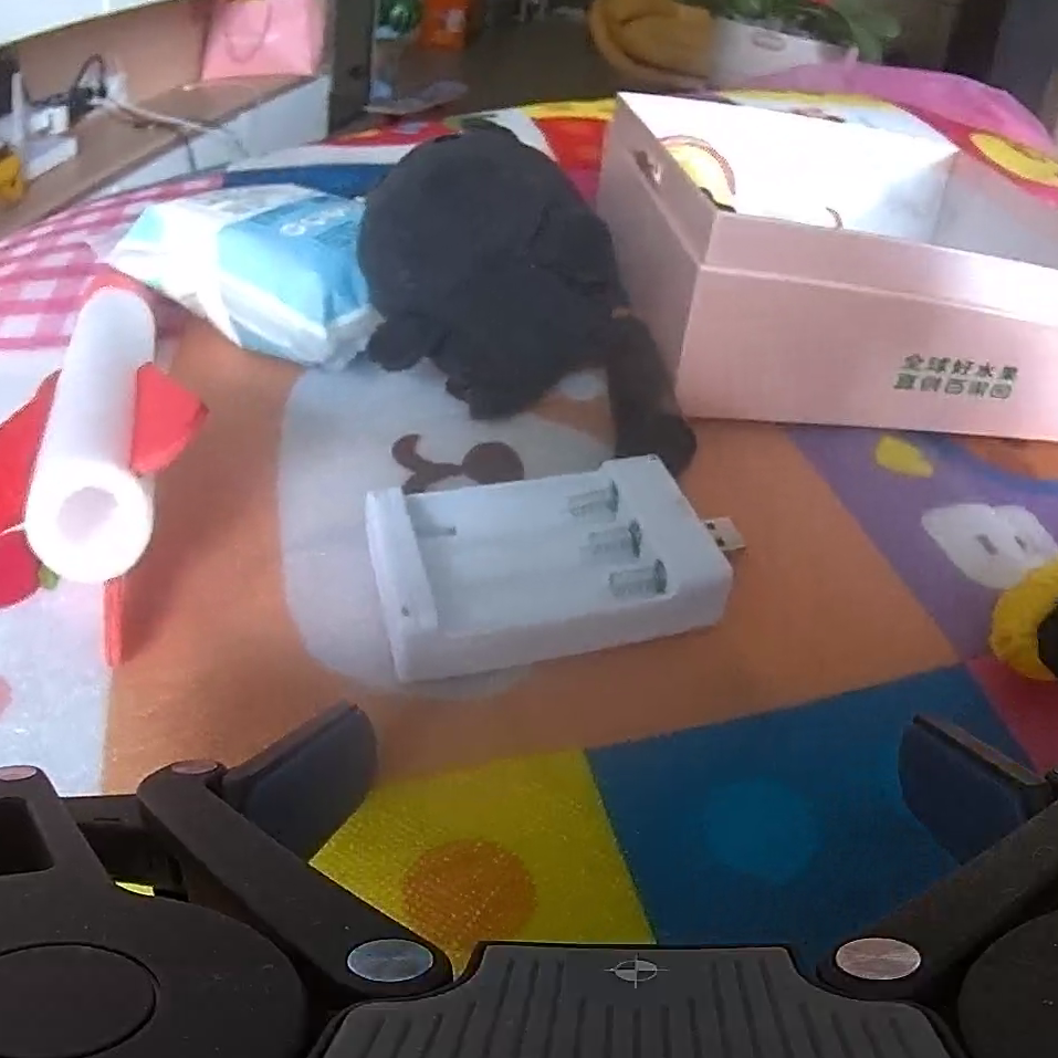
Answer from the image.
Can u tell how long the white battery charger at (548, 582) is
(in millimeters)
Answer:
77 mm
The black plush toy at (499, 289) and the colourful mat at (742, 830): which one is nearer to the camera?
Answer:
the colourful mat
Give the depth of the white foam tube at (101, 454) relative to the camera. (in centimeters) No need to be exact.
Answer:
14 cm
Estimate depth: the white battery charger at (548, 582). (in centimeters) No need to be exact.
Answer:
18 cm
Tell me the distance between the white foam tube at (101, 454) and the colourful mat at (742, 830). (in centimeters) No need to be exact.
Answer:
15 cm
